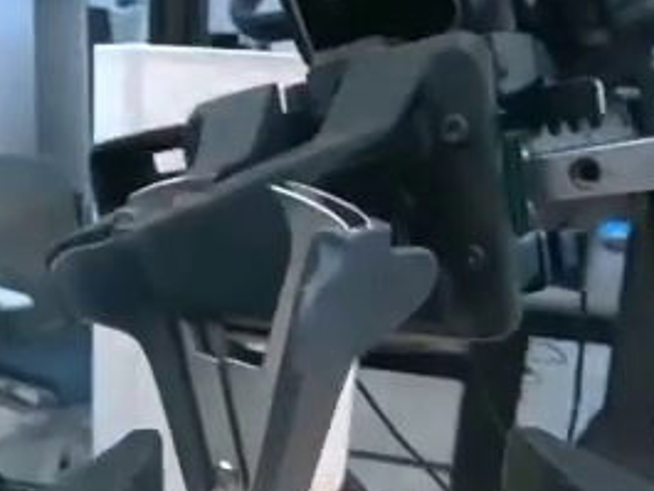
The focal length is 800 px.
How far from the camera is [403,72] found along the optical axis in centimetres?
16.1

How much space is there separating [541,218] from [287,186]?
59 millimetres

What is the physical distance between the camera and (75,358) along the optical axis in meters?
2.343

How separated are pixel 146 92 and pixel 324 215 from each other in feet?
0.861

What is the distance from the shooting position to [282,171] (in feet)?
0.462

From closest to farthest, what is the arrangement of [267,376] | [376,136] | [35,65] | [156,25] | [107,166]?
[267,376] → [376,136] → [107,166] → [156,25] → [35,65]

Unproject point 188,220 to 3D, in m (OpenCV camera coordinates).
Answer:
(-0.022, -0.004, 0.127)

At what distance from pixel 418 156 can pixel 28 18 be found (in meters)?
5.300

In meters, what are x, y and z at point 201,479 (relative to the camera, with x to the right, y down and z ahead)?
(-0.021, 0.039, 0.129)

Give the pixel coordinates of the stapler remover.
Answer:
(277, 346)

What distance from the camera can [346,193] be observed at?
0.157 meters

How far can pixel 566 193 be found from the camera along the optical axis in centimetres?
16.6

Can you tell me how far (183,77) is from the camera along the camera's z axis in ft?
1.226

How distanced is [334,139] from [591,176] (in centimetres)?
5.4

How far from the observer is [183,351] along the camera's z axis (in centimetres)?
13.0

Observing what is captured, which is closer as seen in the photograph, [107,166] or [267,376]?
[267,376]

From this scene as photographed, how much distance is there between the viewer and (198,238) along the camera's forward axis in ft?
0.418

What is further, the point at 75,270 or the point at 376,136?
the point at 376,136
